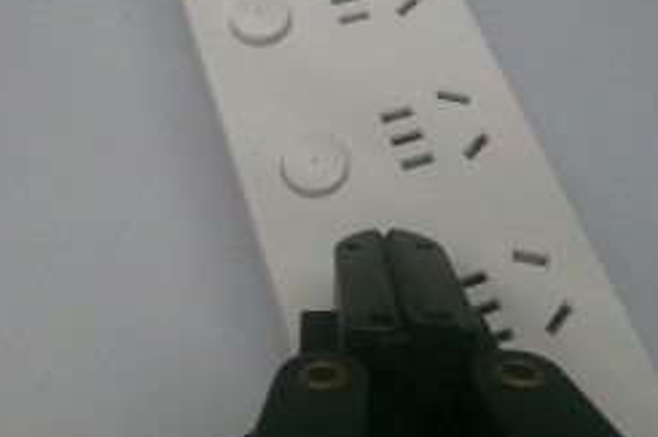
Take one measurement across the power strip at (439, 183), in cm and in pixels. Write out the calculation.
Physical size ≈ 6.6 cm
Edges: (270, 271), (533, 136)
Size in pixels = √((533 − 270)² + (271 − 136)²) = 296 px
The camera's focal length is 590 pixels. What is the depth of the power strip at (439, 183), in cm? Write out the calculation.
Depth = focal length × physical size / size in pixels = 590 × 6.6 / 296 = 13.2 cm
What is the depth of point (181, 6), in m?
0.151
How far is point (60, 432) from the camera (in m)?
0.138
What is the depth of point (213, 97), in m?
0.136
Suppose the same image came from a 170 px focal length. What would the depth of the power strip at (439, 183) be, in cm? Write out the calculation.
Depth = focal length × physical size / size in pixels = 170 × 6.6 / 296 = 3.8 cm
